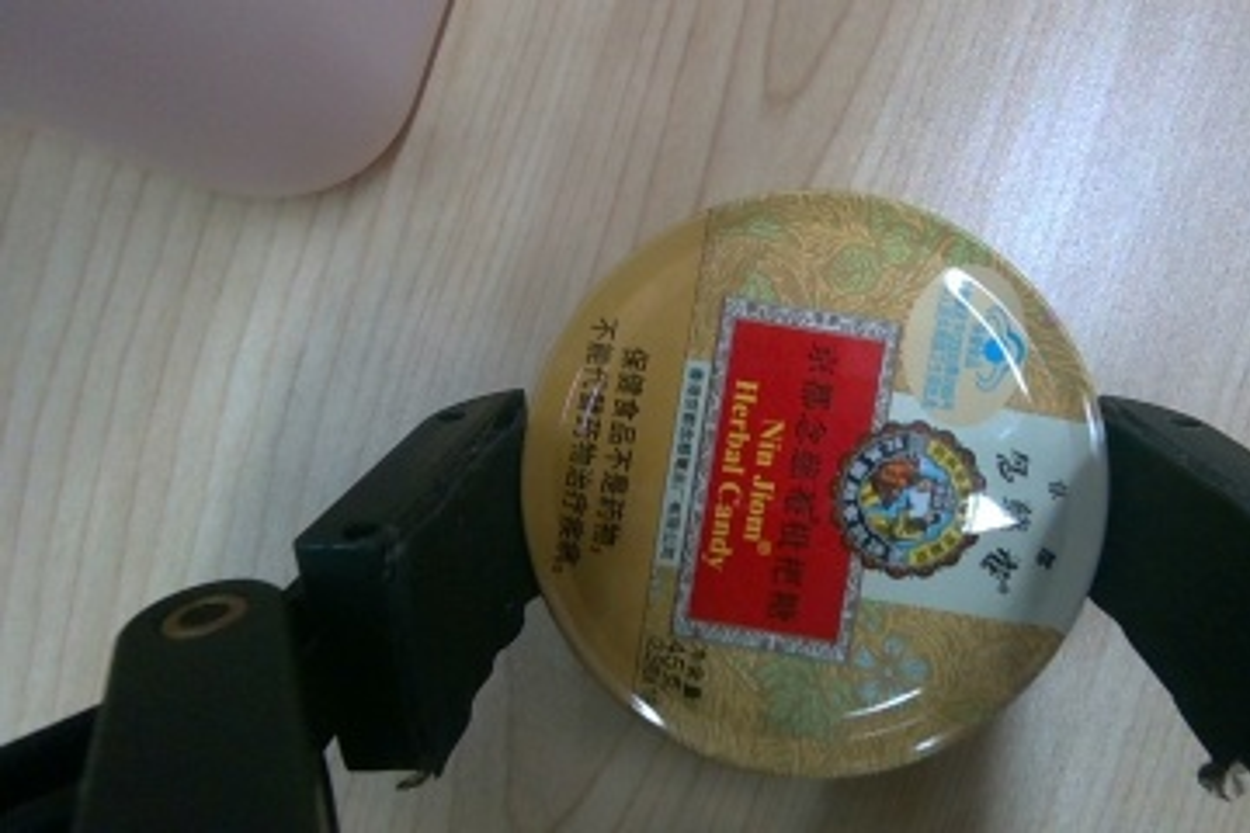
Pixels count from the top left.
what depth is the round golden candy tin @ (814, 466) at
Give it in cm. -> 8.1 cm
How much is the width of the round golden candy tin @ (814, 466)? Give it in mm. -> 64 mm
